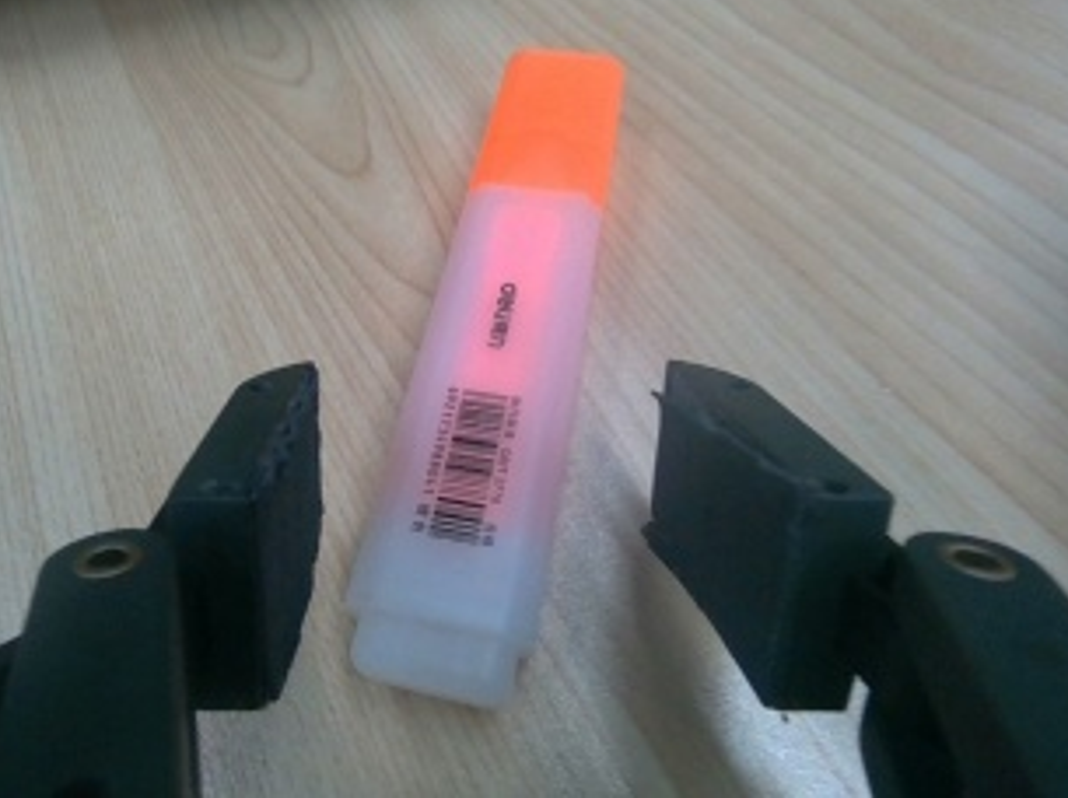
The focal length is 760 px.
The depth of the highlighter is 99 millimetres.
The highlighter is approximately 24 millimetres in width.
